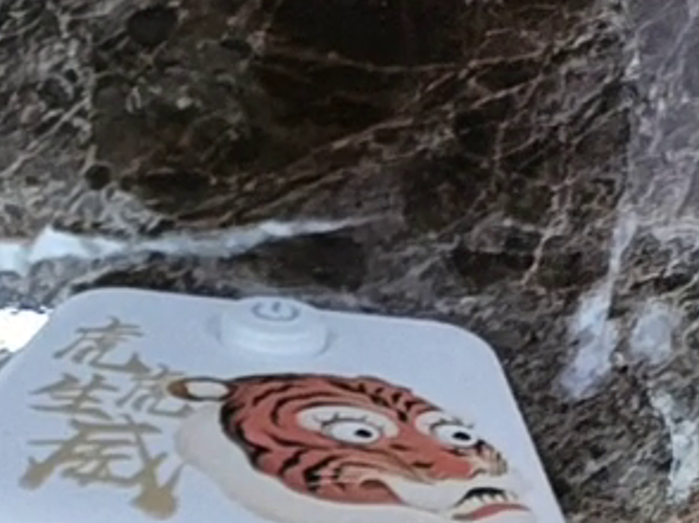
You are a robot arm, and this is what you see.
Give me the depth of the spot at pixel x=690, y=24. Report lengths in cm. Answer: 9.7 cm.
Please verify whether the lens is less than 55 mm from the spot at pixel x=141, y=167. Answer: No.
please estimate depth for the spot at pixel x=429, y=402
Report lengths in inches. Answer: 3.1 in.
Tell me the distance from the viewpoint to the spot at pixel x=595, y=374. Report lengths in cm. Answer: 11.1 cm.
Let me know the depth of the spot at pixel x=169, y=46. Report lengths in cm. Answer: 9.7 cm.
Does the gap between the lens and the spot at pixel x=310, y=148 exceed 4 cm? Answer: Yes.
